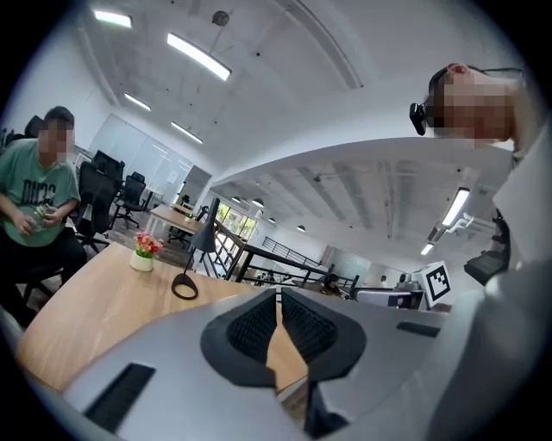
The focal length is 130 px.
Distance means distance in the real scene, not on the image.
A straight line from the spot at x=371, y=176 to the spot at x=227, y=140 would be 4.65 m long.
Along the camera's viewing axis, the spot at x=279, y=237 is 6.76 m out.
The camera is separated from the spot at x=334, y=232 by 5.80 m.
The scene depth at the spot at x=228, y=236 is 1.78 m.
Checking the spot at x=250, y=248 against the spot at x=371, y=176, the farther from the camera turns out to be the spot at x=371, y=176.
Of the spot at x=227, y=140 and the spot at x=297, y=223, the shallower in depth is the spot at x=227, y=140.
